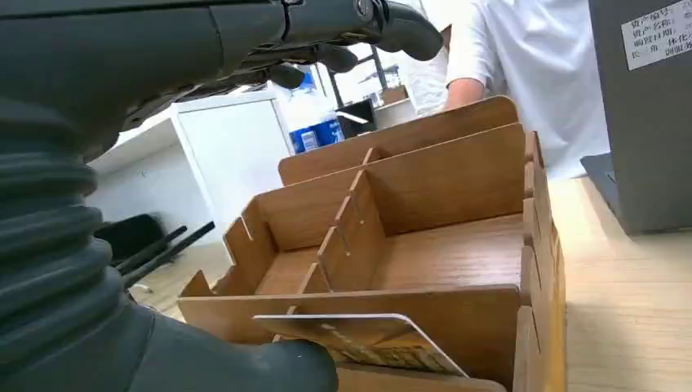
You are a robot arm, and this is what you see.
Tell me how far into the scene the surface at (278, 152) sits, measured from the camera. Give it in cm.
59.4 cm
